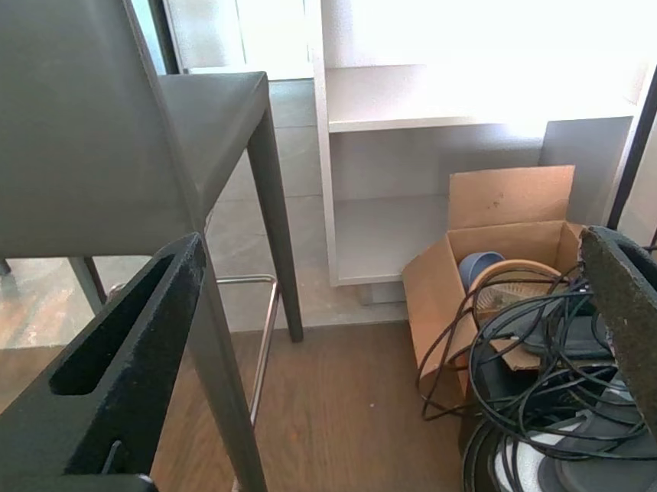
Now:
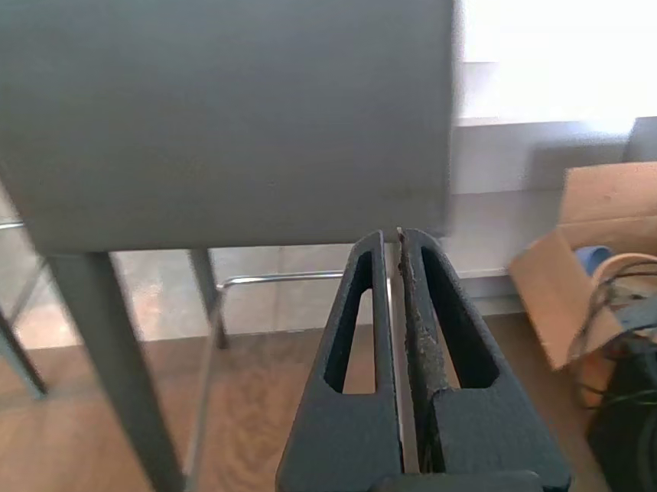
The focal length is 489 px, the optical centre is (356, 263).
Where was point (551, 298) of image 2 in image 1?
[429, 304]
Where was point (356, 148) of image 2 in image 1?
[69, 159]
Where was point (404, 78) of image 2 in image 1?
[94, 90]
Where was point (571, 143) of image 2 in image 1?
[485, 147]
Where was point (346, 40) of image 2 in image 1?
[23, 52]
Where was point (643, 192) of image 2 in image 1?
[530, 197]
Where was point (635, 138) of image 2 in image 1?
[548, 142]
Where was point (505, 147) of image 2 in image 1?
[417, 151]
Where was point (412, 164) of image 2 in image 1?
[131, 175]
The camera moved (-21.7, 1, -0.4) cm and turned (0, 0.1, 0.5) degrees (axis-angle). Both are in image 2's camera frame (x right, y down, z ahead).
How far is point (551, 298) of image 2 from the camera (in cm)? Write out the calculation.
Match in image 1: (429, 304)
Lens distortion: small
With the camera's turn undone = (429, 304) rotated by (0, -0.1, -0.5) degrees = (428, 303)
Disparity in x = 428 − 551 = -123 px
Pixels from centre = 428 − 356 = 72 px
Depth = (focal length × move right − pixels from centre × move ahead) ÷ disparity = (489 × (-21.7) − 72 × (-0.4)) ÷ (-123) = (-10611.3 − (-28.8)) ÷ (-123) = -10582.5 ÷ (-123) = 86.0 cm
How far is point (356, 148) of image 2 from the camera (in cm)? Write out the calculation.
Match in image 1: (69, 159)
Lens distortion: small
With the camera's turn undone = (69, 159) rotated by (0, -0.1, -0.5) degrees = (67, 161)
Disparity in x = 67 − 356 = -289 px
Pixels from centre = 67 − 356 = -289 px
Depth = (focal length × move right − pixels from centre × move ahead) ÷ disparity = (489 × (-21.7) − (-289) × (-0.4)) ÷ (-289) = (-10611.3 − 115.6) ÷ (-289) = -10726.9 ÷ (-289) = 37.1 cm
